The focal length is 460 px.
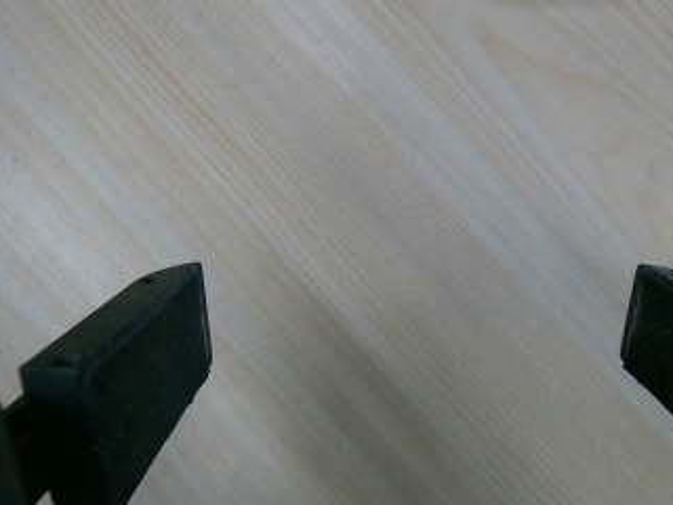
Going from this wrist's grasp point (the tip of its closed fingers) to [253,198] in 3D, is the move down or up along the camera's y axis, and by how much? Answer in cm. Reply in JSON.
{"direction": "up", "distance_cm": 2.3}

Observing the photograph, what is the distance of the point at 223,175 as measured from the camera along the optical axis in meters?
0.15

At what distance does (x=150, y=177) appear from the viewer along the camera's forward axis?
0.482 feet

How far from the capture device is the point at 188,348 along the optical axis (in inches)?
3.32

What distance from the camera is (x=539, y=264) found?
14.6 centimetres

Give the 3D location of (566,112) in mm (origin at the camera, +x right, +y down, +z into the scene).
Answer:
(82, -50, 155)

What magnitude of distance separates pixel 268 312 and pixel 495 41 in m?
0.12

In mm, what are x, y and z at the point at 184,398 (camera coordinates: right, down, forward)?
(-27, 26, 84)

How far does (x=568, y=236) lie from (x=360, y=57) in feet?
0.30

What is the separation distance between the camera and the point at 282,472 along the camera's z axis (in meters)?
0.14

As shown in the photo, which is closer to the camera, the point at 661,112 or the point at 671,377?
the point at 671,377

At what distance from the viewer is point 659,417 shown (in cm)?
14.0

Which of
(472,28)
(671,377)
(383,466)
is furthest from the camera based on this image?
(472,28)

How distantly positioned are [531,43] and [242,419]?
15.9 cm

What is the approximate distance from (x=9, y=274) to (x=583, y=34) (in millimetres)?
206

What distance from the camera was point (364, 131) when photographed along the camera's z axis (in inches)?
5.95

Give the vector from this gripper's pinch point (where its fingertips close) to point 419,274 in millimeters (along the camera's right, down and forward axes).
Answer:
(8, 1, 33)

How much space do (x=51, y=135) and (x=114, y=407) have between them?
11.7 cm

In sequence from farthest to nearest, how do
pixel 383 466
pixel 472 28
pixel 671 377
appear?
pixel 472 28 > pixel 383 466 > pixel 671 377

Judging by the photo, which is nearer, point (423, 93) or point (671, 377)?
point (671, 377)

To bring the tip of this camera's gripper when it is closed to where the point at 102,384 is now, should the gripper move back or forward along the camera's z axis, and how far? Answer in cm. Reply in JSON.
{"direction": "back", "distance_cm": 5.0}

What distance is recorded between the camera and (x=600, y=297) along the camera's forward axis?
0.14 m

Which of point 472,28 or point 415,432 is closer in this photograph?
point 415,432

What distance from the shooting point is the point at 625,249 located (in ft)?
0.48

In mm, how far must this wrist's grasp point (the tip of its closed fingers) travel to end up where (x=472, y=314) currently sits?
43

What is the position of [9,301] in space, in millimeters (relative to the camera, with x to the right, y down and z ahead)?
(-94, 14, 140)

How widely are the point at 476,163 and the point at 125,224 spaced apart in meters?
0.11
